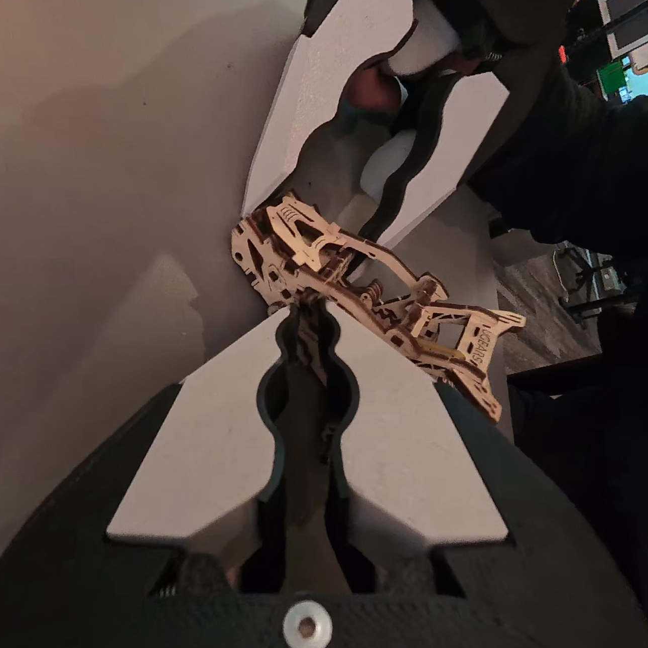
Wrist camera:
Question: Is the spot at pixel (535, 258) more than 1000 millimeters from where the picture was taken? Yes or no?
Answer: yes

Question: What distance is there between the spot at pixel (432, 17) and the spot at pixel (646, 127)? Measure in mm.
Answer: 270

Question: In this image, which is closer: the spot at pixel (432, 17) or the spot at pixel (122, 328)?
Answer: spot at pixel (122, 328)

